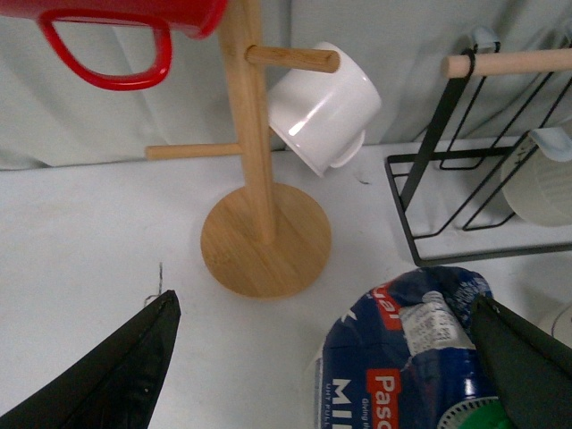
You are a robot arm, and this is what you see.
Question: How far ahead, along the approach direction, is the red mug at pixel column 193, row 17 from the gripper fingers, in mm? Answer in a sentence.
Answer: The approach depth from the fingertips to the red mug at pixel column 193, row 17 is about 74mm.

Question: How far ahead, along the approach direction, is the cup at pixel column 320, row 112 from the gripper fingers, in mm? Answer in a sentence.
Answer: The approach depth from the fingertips to the cup at pixel column 320, row 112 is about 154mm.

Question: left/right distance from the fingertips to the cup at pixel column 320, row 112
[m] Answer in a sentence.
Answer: To be in line with the cup at pixel column 320, row 112, the fingertips should slide 0.014m to the right.

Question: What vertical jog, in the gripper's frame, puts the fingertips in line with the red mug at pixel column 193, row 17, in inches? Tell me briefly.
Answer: Move the gripper 2.7in up.

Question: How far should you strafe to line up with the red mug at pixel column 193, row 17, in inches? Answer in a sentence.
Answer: I need to move sideways to line up with the red mug at pixel column 193, row 17, and the move is 1.7in to the left.

